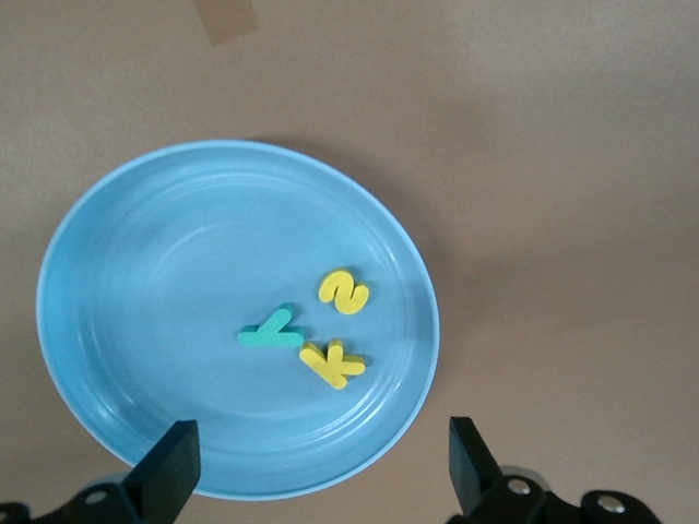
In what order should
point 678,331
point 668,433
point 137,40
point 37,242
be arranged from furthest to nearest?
point 668,433 > point 678,331 > point 37,242 > point 137,40

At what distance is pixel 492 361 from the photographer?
24.6cm

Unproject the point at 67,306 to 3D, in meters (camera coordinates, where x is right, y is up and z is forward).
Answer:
(-0.142, -0.020, 0.208)

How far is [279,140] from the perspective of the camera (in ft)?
0.676

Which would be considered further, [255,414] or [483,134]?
[255,414]

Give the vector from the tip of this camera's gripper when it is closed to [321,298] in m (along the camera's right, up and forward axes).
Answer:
(-0.006, 0.046, 0.056)

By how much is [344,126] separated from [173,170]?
0.273 feet

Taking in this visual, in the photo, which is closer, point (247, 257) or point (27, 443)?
point (247, 257)

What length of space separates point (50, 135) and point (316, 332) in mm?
163

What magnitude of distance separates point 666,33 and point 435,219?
0.135 m

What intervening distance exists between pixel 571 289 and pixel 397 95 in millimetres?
141

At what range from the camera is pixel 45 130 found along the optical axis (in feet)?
0.661

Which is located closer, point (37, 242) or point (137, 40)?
point (137, 40)

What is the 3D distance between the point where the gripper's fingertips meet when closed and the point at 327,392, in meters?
0.080

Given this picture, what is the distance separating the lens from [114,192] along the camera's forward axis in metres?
0.193

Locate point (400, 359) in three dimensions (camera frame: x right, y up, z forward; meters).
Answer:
(0.026, -0.051, 0.232)

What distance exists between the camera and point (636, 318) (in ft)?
0.785

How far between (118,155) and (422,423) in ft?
0.732

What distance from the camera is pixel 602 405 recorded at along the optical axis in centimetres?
25.7

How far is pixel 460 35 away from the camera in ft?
0.636

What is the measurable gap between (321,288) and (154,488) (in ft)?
0.395

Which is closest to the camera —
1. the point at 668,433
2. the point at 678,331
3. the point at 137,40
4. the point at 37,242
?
the point at 137,40

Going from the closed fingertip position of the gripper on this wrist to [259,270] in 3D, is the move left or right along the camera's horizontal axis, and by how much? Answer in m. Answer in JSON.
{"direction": "left", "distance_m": 0.038}

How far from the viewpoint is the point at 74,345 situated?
0.215 meters

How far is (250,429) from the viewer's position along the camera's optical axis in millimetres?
250

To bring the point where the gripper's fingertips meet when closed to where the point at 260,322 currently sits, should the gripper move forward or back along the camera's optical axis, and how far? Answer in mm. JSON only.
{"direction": "forward", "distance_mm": 66}

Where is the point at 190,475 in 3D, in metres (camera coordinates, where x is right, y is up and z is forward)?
(-0.055, -0.071, 0.142)
